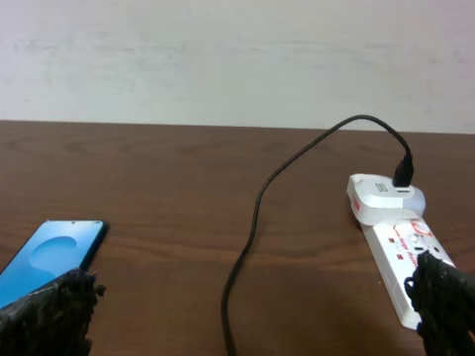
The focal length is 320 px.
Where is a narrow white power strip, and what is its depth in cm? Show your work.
Position in the image: (387, 207)
Edge pixels: (374, 256), (430, 231)
Span in pixels = sqrt((430 - 374)**2 + (256 - 231)**2) = 61 px
Physical span ~ 6.2 cm
Depth = focal length * physical span / span in pixels = 320 * 6.2 / 61 = 32.5 cm
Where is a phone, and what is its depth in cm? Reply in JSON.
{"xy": [57, 251], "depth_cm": 32.3}
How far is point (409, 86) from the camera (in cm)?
55.6
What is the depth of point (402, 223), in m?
0.328
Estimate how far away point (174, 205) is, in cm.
40.6
